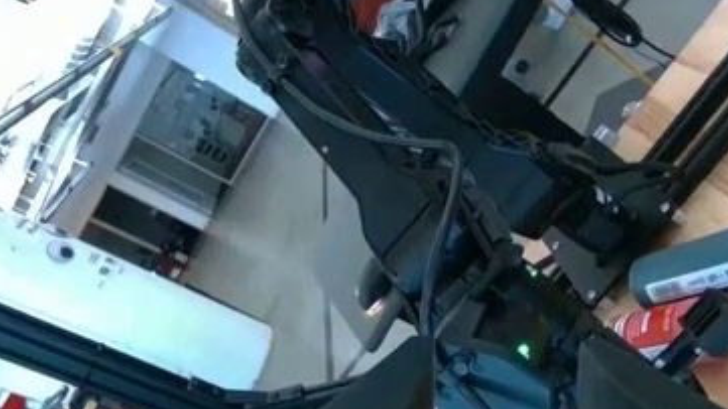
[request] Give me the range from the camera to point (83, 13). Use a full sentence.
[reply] From the viewpoint of this photo, point (83, 13) is 452.6 centimeters away.
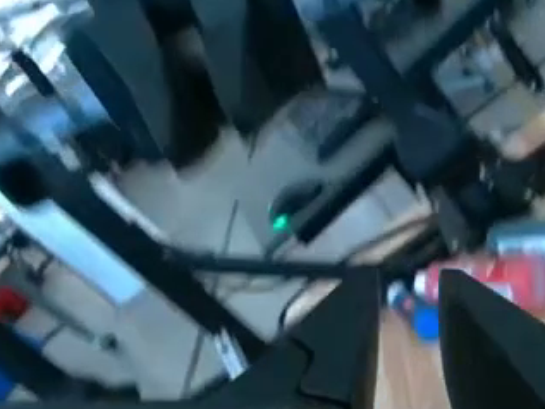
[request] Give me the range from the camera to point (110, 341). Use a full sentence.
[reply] From the viewpoint of this photo, point (110, 341) is 421.3 centimeters away.
